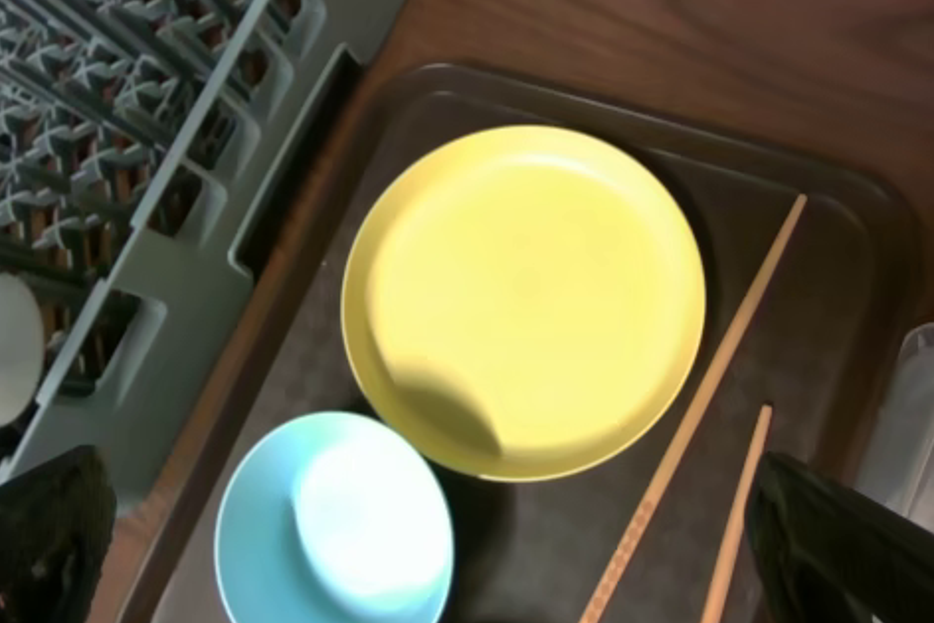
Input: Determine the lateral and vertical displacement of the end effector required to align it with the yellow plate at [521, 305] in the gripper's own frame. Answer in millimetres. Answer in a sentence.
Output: The alignment correction needed for the yellow plate at [521, 305] in the tool frame is 51 millimetres to the right and 88 millimetres down.
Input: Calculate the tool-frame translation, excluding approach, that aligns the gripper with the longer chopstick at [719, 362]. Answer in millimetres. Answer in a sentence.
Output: The in-plane displacement from the gripper axis to the longer chopstick at [719, 362] amounts to 142 millimetres to the right and 98 millimetres down.
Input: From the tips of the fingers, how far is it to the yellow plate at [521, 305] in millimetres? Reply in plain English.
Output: Straight-line range from the fingertips to the yellow plate: 254 millimetres.
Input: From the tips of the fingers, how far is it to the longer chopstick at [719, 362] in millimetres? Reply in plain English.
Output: Straight-line range from the fingertips to the longer chopstick at [719, 362]: 258 millimetres.
